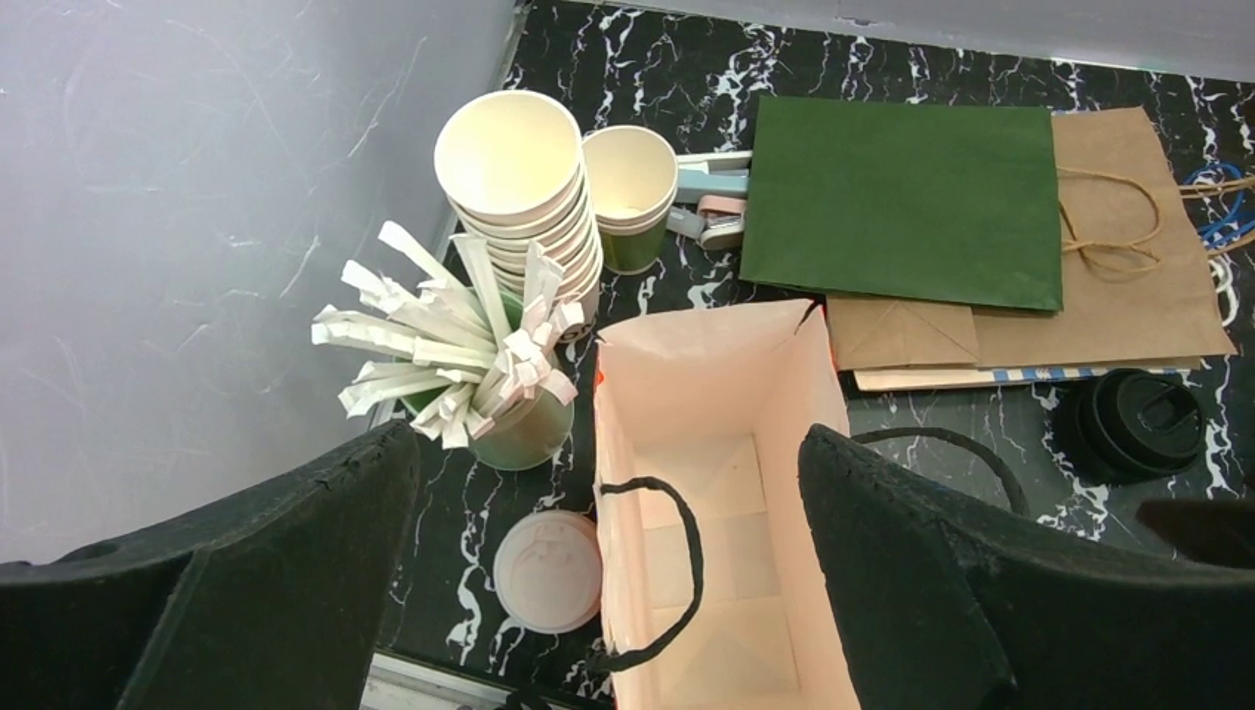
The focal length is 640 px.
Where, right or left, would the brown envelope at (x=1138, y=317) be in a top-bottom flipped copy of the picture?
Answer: right
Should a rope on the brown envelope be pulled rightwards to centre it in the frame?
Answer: no
